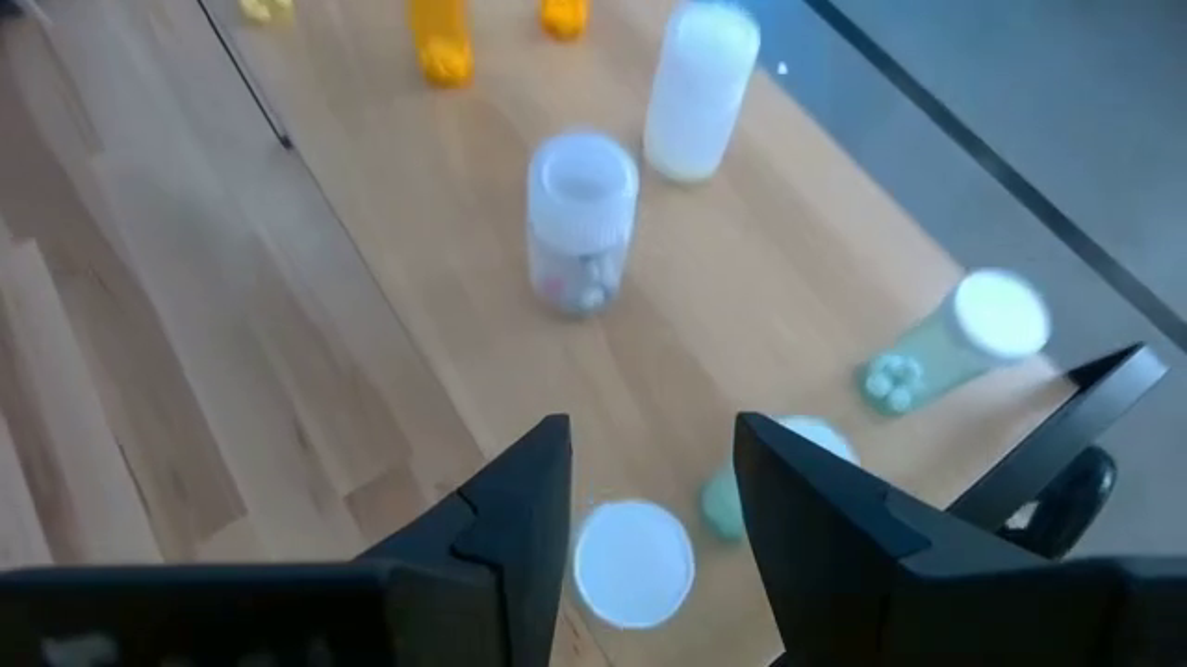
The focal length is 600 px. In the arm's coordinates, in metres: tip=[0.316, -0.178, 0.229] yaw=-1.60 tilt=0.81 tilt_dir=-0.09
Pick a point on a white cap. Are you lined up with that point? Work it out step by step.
White cap: pixel (633, 554)
Going straight down, the gripper lands at: (620, 517)
Offset right in the picture ≈ -0.002 m
Offset up in the picture ≈ -0.018 m
Picture right, in the arm's axes = (cos(yaw), sin(yaw)) = (cos(-1.60), sin(-1.60)) = (-0.029, -1.000)
Picture up, in the arm's axes = (-sin(yaw), cos(yaw)) = (1.000, -0.029)
Move = offset right × picture right + offset up × picture up = -0.002 × (-0.029, -1.000) + (-0.018) × (1.000, -0.029) = (-0.018, 0.003) m
Goal = tip + move = (0.316, -0.178) + (-0.018, 0.003) = (0.298, -0.175) m
Length of the move = √((-0.018)² + 0.003²) = 0.018 m
Lined up (within 0.02 m)? 0.018 < 0.02, so yes
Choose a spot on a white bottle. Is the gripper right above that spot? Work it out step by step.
White bottle: pixel (711, 37)
Going straight down, the gripper lands at: (620, 517)
Offset right in the picture ≈ 0.026 m
Offset up in the picture ≈ 0.145 m
Picture right, in the arm's axes = (cos(yaw), sin(yaw)) = (cos(-1.60), sin(-1.60)) = (-0.029, -1.000)
Picture up, in the arm's axes = (-sin(yaw), cos(yaw)) = (1.000, -0.029)
Move = offset right × picture right + offset up × picture up = 0.026 × (-0.029, -1.000) + 0.145 × (1.000, -0.029) = (0.144, -0.030) m
Goal = tip + move = (0.316, -0.178) + (0.144, -0.030) = (0.460, -0.208) m
Length of the move = √(0.144² + (-0.030)²) = 0.147 m
Lined up (within 0.02 m)? 0.147 ≥ 0.02, so no
